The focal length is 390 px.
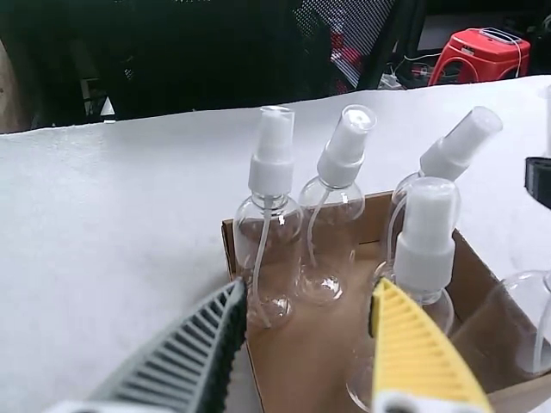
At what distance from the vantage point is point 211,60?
56.6 centimetres

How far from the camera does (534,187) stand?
0.450 ft

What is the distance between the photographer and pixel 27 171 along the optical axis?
41.4 centimetres

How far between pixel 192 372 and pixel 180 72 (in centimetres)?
56.0

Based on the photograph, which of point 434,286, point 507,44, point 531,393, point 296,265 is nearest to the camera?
point 434,286

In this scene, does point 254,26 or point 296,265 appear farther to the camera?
point 254,26

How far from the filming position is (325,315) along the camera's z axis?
0.288m

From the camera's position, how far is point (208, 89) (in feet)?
1.985

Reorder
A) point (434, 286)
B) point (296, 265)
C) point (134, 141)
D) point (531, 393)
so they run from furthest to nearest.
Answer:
point (134, 141) → point (296, 265) → point (531, 393) → point (434, 286)

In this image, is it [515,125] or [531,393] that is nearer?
[531,393]

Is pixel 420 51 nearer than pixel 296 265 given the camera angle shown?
No

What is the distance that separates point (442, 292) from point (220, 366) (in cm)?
11.9

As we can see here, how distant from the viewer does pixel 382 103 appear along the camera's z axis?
1.742ft

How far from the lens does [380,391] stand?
0.091 metres

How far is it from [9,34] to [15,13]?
8.6 cm

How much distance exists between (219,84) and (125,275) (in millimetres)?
376

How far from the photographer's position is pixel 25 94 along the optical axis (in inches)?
50.90

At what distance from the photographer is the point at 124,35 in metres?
0.523

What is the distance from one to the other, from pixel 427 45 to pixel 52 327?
2389 mm

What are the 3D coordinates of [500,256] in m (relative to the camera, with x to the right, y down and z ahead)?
(0.191, 0.042, 0.333)

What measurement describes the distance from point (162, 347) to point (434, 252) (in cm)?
10.8

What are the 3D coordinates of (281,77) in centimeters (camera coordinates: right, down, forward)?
(0.8, -20.2, 60.6)

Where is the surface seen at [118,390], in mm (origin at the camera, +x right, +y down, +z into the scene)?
(-31, 36, 77)
